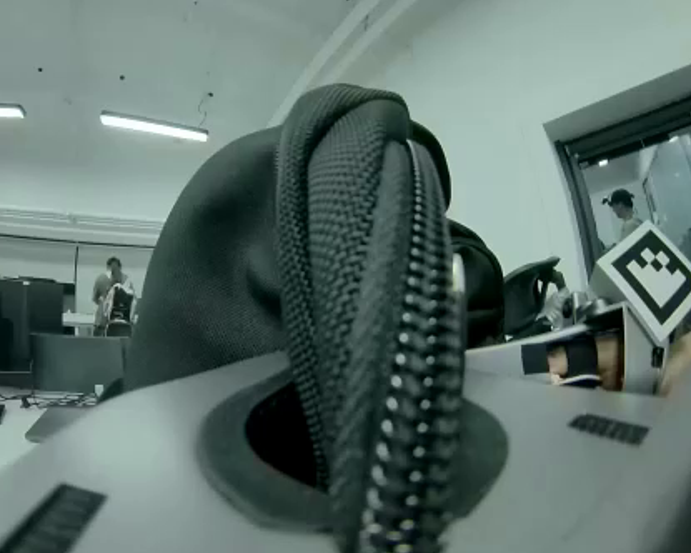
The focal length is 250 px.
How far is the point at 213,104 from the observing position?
2.34 metres

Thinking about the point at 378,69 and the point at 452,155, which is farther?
the point at 378,69

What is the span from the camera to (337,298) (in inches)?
2.98

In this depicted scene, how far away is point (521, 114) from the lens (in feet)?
2.96

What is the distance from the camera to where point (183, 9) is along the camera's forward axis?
108.5 centimetres

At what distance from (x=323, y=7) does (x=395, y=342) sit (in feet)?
8.27

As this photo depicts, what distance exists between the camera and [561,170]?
2.854 ft

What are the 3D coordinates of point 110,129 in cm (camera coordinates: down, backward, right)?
(-186.9, -227.8, -330.1)

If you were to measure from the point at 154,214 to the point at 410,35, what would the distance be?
12.517ft

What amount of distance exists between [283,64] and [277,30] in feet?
1.37

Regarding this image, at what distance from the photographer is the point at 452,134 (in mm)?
1217

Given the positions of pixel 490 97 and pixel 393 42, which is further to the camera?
pixel 393 42

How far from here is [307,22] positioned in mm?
1452

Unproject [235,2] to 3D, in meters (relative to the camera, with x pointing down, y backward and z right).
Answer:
(-2.129, -1.149, -0.889)

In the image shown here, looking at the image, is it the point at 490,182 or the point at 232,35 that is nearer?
the point at 490,182

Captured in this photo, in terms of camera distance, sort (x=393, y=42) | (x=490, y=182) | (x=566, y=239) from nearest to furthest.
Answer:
(x=566, y=239), (x=490, y=182), (x=393, y=42)

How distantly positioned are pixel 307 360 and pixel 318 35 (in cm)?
267.6

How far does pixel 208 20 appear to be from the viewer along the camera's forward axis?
4.150 ft

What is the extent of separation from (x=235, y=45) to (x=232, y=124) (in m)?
1.30

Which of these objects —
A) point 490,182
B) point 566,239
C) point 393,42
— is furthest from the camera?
point 393,42

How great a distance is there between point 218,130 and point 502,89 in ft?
11.24

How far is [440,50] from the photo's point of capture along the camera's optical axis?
114.1cm

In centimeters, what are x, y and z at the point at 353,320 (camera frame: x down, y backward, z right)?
(1.3, -7.5, 0.2)
